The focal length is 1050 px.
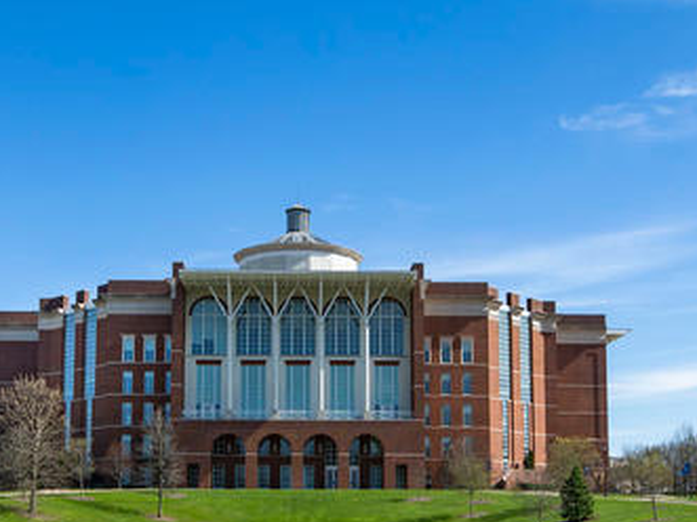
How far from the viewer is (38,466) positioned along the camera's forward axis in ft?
193

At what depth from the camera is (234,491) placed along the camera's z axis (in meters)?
73.0

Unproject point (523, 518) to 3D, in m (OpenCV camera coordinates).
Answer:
(9.92, 14.73, 59.52)

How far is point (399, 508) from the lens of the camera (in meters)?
66.7

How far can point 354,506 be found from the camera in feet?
222

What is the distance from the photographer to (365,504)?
224ft

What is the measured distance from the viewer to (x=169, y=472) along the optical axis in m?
71.9

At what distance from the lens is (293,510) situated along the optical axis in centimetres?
6696

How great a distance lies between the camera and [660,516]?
2044 inches

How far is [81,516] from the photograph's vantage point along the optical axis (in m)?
57.1

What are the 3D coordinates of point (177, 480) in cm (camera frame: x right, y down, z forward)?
(-1216, 1568, 7324)

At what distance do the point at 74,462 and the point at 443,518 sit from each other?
29544 mm

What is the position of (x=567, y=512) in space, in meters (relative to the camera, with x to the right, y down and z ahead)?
(11.59, 13.39, 55.60)
